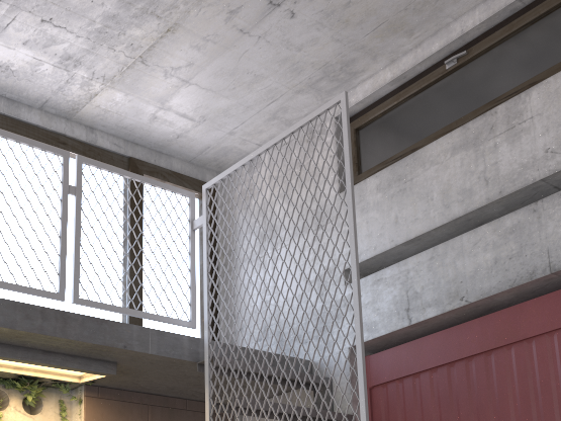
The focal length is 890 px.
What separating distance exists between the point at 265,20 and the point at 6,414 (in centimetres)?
297

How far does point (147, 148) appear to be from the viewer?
23.5 feet

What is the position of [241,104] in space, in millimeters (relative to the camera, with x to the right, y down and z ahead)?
(-281, -744, 6683)

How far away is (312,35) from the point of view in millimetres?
5995

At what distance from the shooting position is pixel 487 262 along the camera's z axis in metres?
5.12

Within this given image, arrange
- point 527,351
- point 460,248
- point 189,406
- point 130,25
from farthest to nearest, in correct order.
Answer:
point 189,406, point 130,25, point 460,248, point 527,351

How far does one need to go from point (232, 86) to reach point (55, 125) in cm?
134

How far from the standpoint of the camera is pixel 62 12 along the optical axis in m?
5.74

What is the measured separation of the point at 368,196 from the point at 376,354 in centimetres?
108

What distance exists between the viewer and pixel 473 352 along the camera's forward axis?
514cm

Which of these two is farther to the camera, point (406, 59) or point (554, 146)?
point (406, 59)

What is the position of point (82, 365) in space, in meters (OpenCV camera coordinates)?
(-1.18, 0.92, 5.26)

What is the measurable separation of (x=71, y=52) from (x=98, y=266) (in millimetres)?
1467

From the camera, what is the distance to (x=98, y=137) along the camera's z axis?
6.91m

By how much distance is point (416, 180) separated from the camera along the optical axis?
5771mm

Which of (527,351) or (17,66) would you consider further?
(17,66)

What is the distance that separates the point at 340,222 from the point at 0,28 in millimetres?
2480

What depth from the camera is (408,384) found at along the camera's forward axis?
18.0ft

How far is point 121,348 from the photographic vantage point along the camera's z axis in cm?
516

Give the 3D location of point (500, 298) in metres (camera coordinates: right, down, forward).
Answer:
(1.27, 0.50, 5.08)

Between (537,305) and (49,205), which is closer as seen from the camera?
(537,305)

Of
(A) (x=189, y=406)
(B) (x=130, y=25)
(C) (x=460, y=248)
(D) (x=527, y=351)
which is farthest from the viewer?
(A) (x=189, y=406)

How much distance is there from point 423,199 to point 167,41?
193cm
